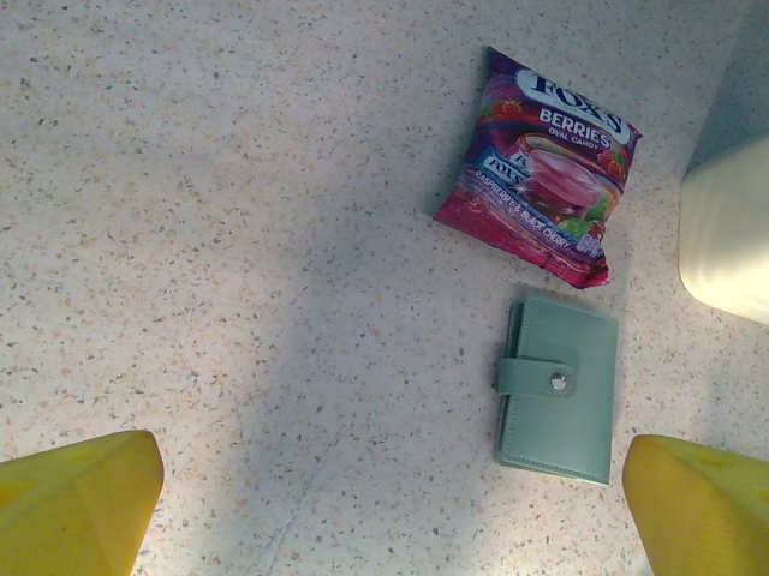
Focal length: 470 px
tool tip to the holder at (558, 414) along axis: 14.9 cm
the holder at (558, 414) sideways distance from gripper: right by 10.0 cm
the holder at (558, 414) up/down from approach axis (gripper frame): down by 12.2 cm
